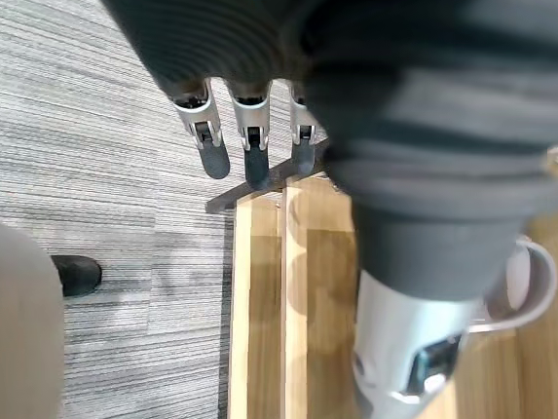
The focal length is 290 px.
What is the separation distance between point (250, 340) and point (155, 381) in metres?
0.18

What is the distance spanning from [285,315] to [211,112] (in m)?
0.27

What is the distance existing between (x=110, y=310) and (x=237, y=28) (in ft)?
1.74

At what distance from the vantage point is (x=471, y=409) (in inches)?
9.31

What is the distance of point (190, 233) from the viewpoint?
0.56 meters

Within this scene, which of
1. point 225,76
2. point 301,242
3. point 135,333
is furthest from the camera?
point 135,333

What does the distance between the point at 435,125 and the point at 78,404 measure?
23.27 inches

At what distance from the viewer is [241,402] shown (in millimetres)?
466

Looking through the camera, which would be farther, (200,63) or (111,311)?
(111,311)

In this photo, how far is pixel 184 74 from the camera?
0.259ft

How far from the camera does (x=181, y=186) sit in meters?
0.57

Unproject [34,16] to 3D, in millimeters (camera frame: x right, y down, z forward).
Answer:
(-416, -329, 498)

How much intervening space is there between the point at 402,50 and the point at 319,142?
0.739 feet

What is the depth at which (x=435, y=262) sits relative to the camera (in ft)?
0.20

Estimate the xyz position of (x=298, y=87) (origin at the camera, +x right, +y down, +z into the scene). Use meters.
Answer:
(0.005, -0.034, 0.082)

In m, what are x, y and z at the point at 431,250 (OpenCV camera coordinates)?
(0.032, 0.009, 0.061)

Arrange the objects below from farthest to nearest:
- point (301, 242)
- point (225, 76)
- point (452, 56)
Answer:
point (301, 242), point (225, 76), point (452, 56)

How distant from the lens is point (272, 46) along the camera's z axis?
0.07 m

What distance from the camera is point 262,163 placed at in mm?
154

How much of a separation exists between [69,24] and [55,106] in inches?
6.20

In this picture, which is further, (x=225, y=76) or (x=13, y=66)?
(x=13, y=66)

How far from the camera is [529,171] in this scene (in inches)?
2.41

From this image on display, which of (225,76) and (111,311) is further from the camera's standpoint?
(111,311)
